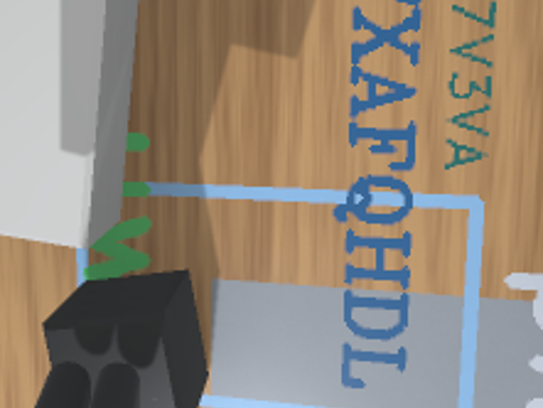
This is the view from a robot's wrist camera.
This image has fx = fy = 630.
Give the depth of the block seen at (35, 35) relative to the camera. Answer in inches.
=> 4.6 inches.
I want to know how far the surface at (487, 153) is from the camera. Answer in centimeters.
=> 14.1 centimeters.
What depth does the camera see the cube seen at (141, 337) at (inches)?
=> 5.1 inches.
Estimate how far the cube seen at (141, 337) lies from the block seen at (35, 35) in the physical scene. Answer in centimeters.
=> 6.4 centimeters.
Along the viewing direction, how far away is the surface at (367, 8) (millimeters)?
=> 135 millimeters.
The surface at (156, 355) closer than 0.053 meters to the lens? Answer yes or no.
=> No.
